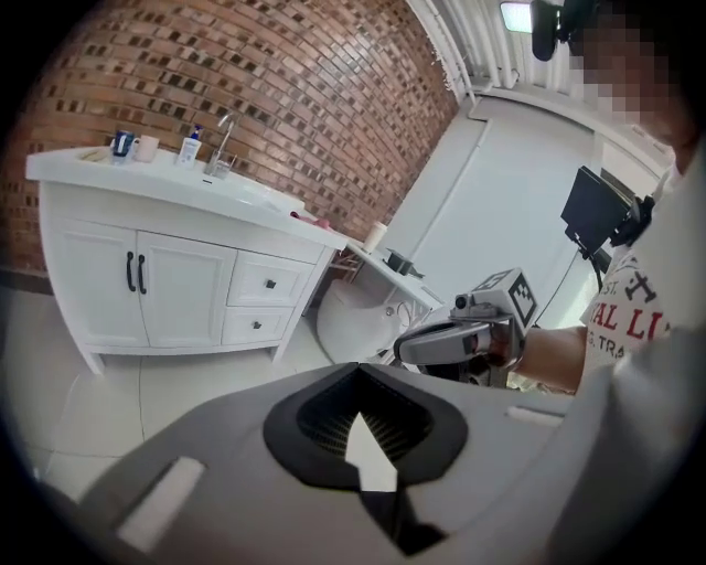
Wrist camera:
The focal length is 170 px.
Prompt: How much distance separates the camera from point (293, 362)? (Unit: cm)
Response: roughly 96.2 cm

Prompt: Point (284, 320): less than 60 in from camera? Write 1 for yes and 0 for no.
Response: 1

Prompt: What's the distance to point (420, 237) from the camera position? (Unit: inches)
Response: roughly 53.1 in

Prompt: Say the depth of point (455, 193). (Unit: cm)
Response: roughly 118.0 cm

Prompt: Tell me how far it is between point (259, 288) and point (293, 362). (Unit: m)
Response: roughly 0.625 m

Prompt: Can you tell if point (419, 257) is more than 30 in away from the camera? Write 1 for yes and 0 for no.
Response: 1

